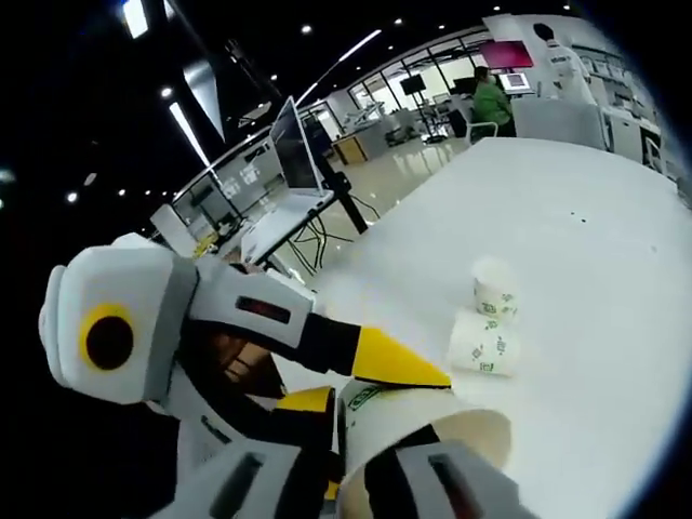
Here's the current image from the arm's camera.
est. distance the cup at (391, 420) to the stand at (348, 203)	63.6cm.
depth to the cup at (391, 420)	6.4cm.
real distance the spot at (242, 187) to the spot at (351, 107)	353.9cm.
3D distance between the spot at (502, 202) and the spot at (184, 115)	411.6cm.
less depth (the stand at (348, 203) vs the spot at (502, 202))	The spot at (502, 202).
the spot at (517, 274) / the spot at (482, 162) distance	53.5cm.
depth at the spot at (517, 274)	28.6cm.
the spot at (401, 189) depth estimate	243.8cm.
